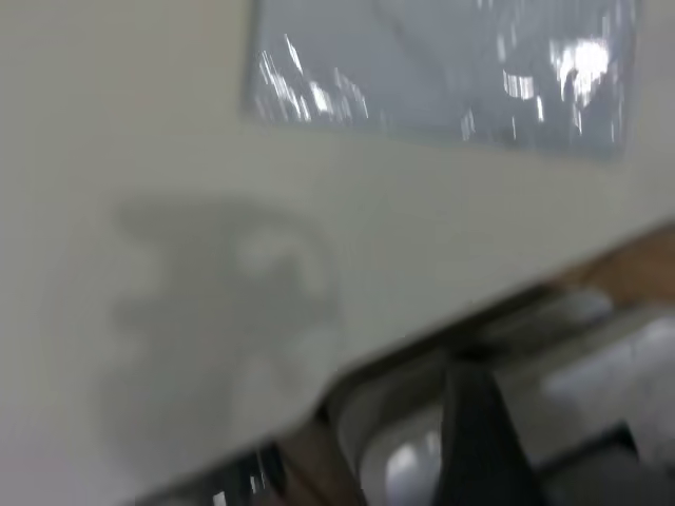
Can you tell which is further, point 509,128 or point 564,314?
point 564,314

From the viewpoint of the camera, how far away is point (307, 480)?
5.299 feet

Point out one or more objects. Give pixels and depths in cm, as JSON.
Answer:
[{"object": "bag", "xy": [443, 73], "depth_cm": 51.7}]

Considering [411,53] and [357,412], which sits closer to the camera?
[411,53]

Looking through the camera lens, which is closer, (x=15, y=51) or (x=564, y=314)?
(x=15, y=51)

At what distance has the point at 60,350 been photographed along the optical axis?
469mm

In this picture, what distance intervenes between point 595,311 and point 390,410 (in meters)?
0.41

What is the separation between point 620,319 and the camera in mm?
973

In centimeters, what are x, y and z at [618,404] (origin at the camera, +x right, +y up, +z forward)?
(39.3, -20.7, 93.6)

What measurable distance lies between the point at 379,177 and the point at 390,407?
671 millimetres

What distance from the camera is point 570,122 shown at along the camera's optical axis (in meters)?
0.55

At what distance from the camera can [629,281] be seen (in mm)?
1604

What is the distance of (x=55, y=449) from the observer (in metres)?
0.47

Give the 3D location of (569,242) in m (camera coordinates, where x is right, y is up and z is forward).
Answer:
(0.193, 0.015, 0.558)

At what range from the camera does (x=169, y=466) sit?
492mm

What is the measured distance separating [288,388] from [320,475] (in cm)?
119.5

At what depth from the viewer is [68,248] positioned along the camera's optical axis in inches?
18.34

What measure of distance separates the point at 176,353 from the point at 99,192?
131 mm
